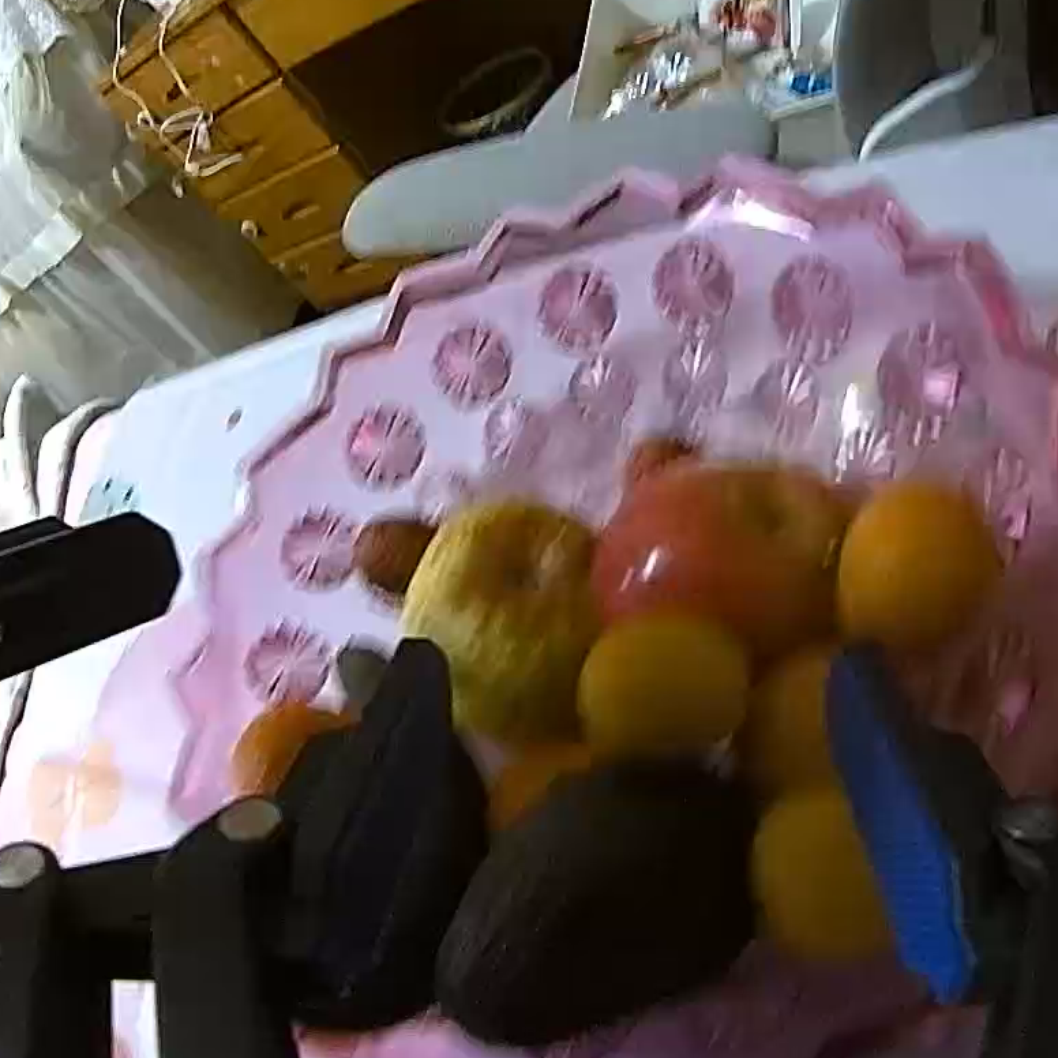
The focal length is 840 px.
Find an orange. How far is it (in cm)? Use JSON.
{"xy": [663, 681], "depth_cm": 15.8}
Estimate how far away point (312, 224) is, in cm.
136.3
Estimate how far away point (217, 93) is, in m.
1.11
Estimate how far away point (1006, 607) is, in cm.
16.9
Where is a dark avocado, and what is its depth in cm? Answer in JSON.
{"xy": [601, 892], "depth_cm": 14.1}
